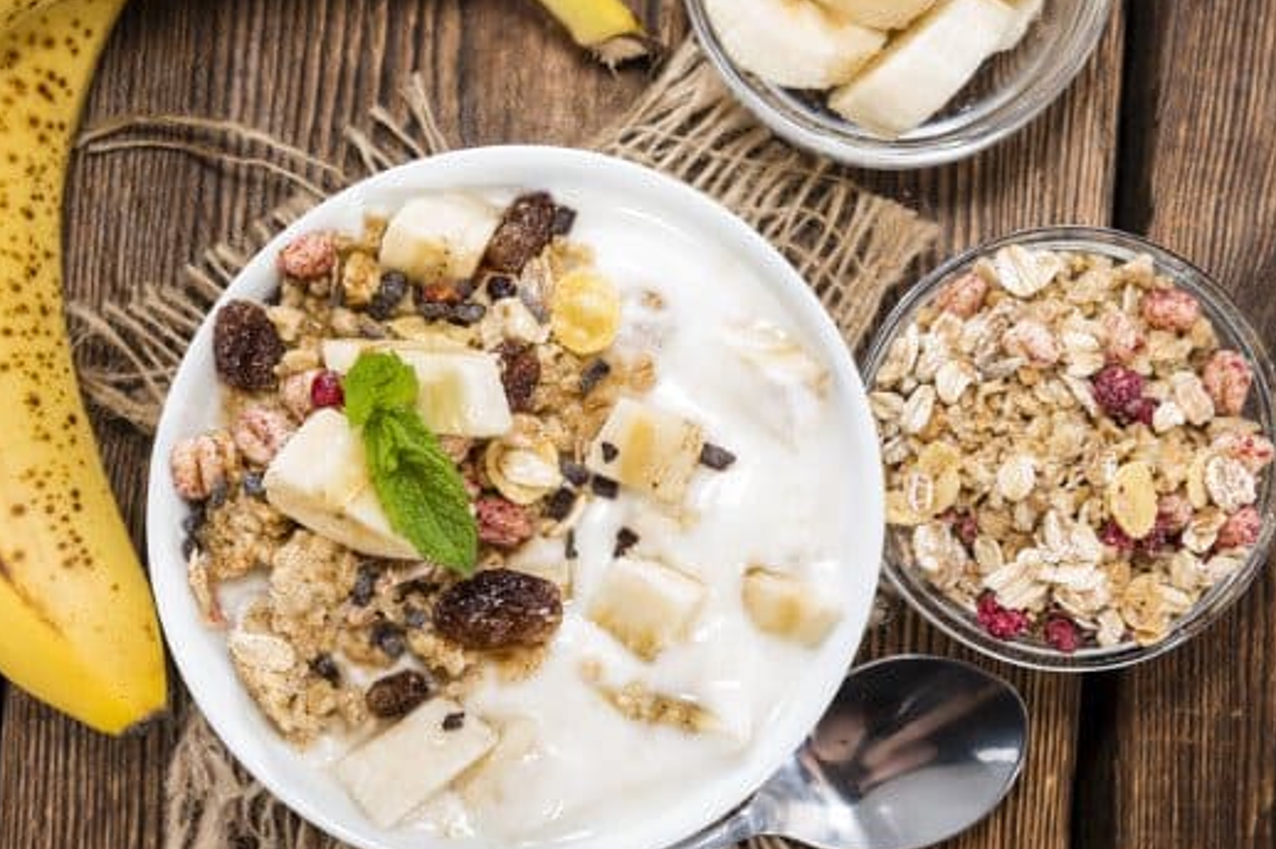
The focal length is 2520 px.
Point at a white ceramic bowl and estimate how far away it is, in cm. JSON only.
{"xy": [613, 230], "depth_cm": 50.0}
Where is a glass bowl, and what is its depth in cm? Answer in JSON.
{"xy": [1255, 405], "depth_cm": 51.4}
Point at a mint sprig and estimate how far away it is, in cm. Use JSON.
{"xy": [408, 462], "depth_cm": 47.0}
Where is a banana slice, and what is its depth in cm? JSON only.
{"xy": [781, 20], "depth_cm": 51.2}
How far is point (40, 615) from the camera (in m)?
0.491
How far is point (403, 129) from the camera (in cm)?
53.2
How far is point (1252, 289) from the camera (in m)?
0.529
